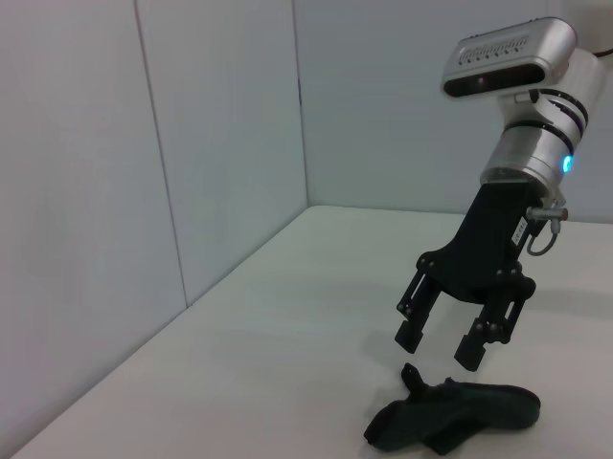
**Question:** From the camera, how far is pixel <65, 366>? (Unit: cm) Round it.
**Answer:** 56 centimeters

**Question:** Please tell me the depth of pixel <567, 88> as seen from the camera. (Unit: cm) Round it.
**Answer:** 46 centimeters

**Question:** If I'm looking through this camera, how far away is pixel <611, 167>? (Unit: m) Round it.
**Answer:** 0.84 meters

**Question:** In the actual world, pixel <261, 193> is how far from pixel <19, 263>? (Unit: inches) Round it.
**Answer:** 17 inches

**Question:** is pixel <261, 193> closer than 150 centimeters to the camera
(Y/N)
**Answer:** Y

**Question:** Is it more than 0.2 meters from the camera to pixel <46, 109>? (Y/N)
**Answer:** Y

